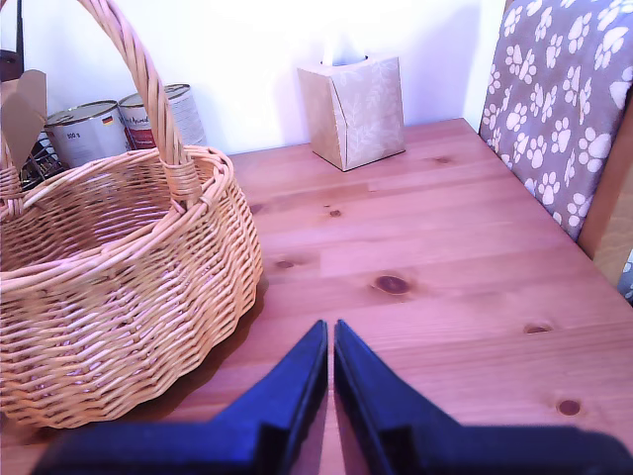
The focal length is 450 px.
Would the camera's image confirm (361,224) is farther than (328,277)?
Yes

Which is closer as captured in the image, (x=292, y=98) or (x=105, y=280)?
(x=105, y=280)

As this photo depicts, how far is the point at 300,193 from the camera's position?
558 mm

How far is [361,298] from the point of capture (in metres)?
0.363

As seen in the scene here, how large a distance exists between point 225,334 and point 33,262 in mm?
163

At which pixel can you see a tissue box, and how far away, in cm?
(355, 111), 56.0 cm

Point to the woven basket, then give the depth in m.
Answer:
[120,267], 0.240 m

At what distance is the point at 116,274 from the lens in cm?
24.1

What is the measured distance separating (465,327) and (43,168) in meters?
0.538

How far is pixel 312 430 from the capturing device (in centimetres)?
9.6

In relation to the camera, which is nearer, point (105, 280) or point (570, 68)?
point (105, 280)

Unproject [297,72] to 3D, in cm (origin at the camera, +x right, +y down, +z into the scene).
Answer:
(-3.6, -23.2, 62.3)

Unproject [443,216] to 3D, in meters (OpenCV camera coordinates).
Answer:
(0.121, -0.024, 0.452)

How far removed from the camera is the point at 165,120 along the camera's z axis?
0.831ft

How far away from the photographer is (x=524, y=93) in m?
0.493

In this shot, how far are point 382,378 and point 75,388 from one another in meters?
0.235

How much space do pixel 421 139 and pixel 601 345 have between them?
0.423 m

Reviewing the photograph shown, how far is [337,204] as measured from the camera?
1.692ft

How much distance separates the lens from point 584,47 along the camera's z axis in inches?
14.82

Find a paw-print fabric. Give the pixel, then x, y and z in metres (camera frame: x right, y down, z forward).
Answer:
(568,99), at (0.218, -0.125, 0.401)
